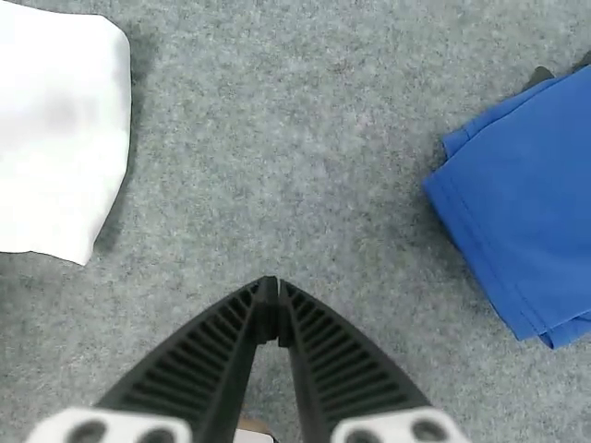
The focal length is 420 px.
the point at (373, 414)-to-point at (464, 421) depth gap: 0.189m
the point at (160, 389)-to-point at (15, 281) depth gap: 0.168m
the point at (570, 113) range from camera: 0.259m
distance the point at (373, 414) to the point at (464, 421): 0.229m
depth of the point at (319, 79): 0.290m
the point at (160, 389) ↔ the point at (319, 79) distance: 0.248m
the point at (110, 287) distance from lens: 0.257m
